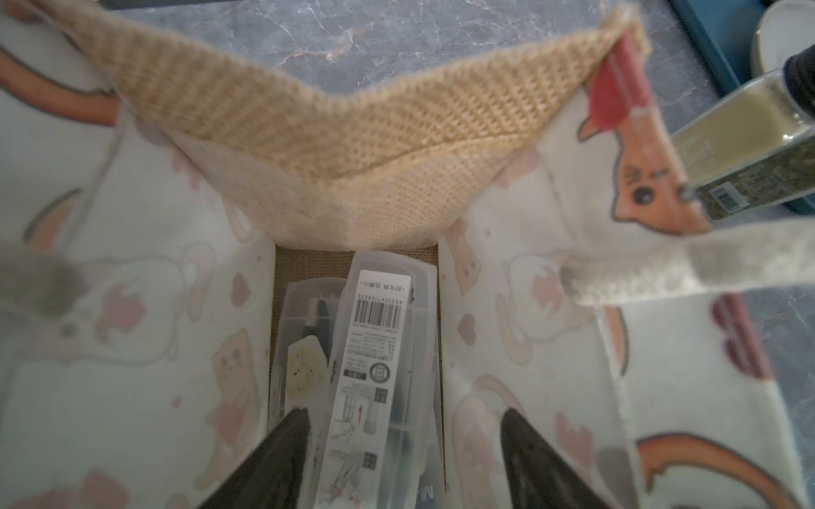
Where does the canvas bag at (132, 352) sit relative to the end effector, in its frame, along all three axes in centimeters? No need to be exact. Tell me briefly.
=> Roughly 8 centimetres left, 3 centimetres up and 0 centimetres back.
